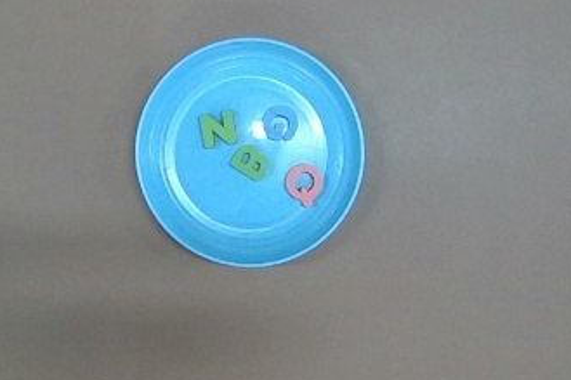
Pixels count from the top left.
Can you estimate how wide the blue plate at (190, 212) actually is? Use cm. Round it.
About 20 centimeters across.
